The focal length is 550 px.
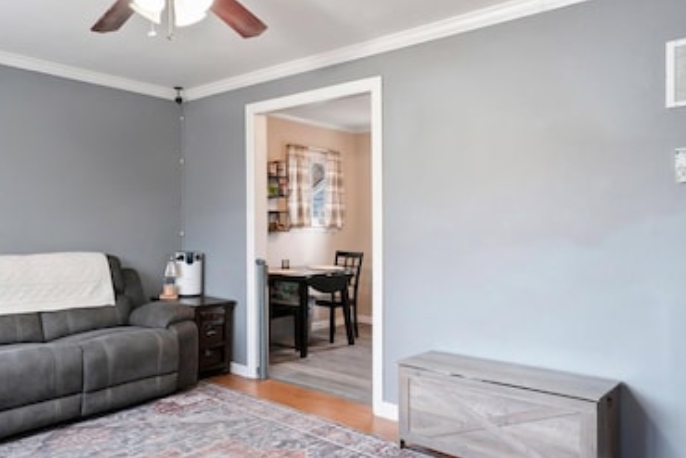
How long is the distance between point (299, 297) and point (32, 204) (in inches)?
97.4

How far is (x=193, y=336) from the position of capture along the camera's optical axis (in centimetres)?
415

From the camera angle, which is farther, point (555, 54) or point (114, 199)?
point (114, 199)

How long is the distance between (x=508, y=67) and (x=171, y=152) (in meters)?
3.10

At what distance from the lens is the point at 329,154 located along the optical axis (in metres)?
7.00

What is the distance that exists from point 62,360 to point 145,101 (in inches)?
98.2

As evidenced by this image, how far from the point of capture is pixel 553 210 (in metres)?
3.09

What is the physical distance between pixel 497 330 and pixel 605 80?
57.0 inches

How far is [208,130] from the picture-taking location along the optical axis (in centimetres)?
493

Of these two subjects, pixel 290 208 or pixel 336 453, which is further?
pixel 290 208

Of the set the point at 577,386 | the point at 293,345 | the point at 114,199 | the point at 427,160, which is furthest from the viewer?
the point at 293,345

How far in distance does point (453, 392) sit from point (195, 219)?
300cm

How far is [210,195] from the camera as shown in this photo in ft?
16.1

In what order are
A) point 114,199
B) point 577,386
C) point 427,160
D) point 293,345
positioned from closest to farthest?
point 577,386
point 427,160
point 114,199
point 293,345

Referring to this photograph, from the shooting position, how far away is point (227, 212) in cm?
478

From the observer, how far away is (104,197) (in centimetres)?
454

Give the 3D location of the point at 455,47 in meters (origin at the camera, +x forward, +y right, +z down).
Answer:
(3.48, 0.67, -1.11)

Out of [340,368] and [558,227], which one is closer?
[558,227]

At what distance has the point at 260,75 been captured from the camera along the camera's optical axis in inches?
175

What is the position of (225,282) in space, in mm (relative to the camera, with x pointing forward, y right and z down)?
(4799, -1047, 475)

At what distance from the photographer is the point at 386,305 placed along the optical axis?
3735 millimetres

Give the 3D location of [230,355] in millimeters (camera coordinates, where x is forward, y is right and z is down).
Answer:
(4687, -977, 1089)

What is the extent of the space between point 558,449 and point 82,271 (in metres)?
3.44
